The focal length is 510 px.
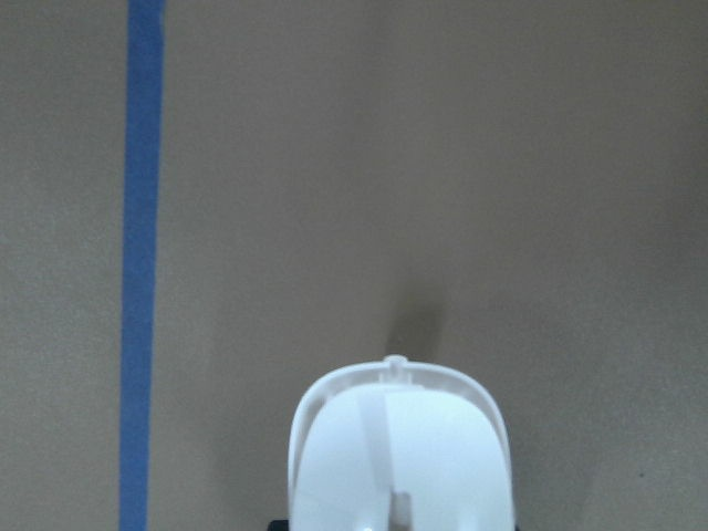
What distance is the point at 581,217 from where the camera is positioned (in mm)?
153

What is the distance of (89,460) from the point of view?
0.600 feet

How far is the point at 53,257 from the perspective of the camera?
0.167m

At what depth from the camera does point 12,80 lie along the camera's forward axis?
15.3 centimetres

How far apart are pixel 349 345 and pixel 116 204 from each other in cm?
8.6

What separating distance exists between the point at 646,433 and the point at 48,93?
22.0 centimetres

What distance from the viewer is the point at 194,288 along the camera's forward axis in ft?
0.545

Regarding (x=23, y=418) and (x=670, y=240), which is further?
(x=23, y=418)

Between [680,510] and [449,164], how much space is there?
0.147 meters

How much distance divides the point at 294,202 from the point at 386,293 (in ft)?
0.132

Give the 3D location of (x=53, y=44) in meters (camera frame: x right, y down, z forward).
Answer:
(-0.088, -0.066, 0.150)

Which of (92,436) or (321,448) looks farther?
(92,436)

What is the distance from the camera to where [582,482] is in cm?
17.9

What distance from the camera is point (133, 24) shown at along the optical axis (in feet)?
0.486

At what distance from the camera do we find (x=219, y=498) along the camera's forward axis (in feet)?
0.602

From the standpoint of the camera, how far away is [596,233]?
6.10 inches

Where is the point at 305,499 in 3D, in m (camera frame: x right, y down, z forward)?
(-0.014, 0.068, 0.150)

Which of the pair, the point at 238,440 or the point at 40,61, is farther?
the point at 238,440

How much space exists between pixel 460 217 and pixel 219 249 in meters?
0.076

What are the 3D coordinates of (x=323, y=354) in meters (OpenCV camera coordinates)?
(-0.010, 0.029, 0.169)

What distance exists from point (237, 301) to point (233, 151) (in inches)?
1.87
